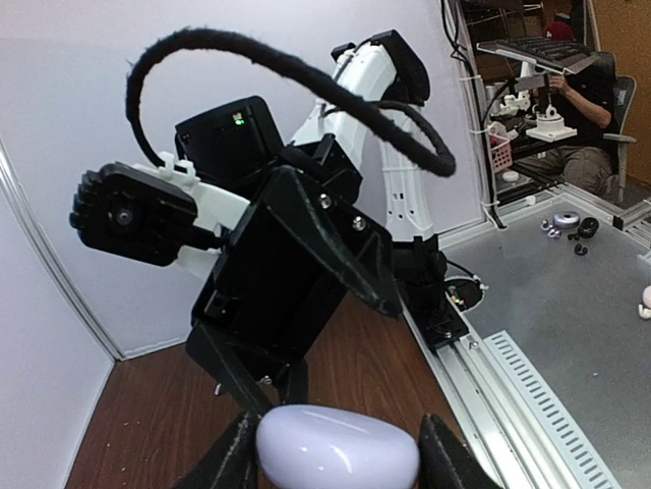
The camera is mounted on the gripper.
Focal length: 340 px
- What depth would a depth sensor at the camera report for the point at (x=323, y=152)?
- 28.3 cm or so.
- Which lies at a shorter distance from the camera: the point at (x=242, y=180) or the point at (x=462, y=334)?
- The nearer one is the point at (x=242, y=180).
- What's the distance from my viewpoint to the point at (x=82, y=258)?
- 65.5 cm from the camera.
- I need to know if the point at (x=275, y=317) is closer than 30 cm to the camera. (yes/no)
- Yes.
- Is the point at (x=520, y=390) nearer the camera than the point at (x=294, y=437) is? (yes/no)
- No.
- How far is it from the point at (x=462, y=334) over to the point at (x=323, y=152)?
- I get 35.8 cm.
